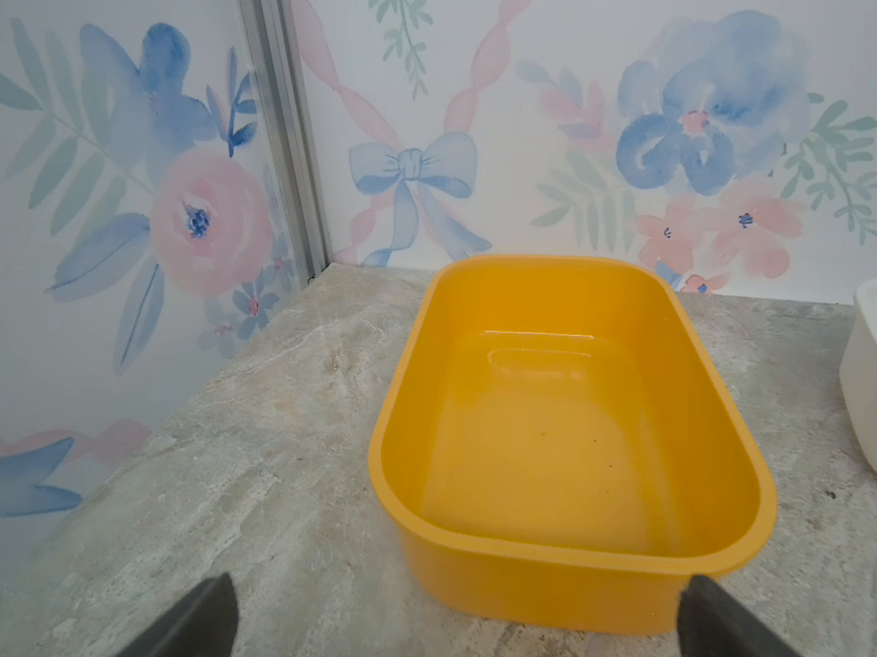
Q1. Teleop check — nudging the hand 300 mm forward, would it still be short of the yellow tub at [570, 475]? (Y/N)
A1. N

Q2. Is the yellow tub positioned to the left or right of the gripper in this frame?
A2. right

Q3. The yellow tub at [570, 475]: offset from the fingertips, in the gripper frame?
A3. 69 mm to the right / 100 mm down / 144 mm forward

